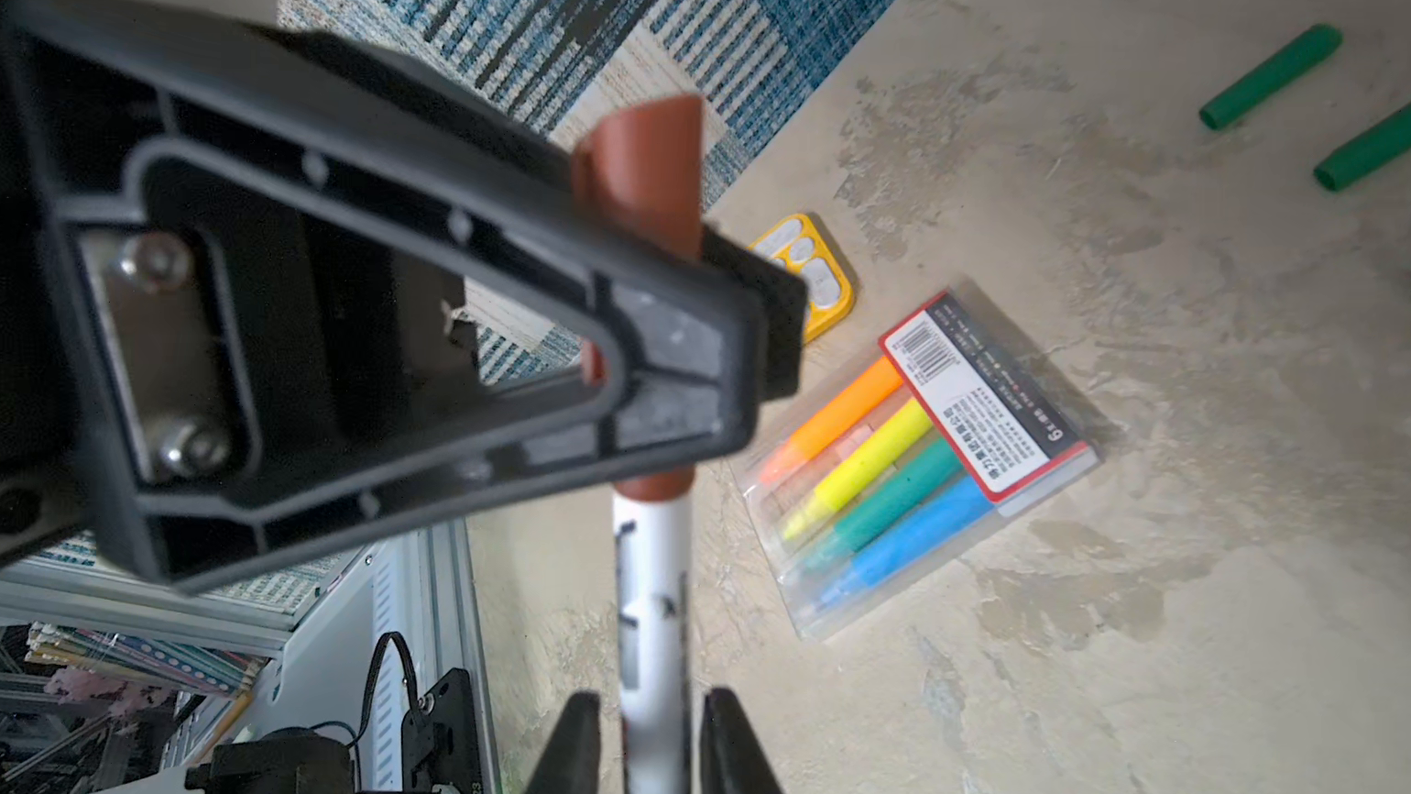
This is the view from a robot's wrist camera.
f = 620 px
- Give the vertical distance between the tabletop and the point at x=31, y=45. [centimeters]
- It's 29.0 cm up.
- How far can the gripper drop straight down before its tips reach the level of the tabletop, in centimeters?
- I'd estimate 19.4 cm.
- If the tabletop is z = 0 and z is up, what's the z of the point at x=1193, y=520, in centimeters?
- Its height is 0.0 cm.
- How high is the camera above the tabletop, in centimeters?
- The camera is at 27.6 cm.
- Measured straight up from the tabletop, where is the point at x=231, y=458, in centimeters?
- It's 25.7 cm up.
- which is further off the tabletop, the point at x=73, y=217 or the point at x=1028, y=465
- It's the point at x=73, y=217.
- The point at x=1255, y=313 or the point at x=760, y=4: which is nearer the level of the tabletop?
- It's the point at x=1255, y=313.
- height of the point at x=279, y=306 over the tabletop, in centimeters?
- It's 26.0 cm up.
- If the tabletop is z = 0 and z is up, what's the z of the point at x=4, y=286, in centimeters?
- Its height is 28.3 cm.
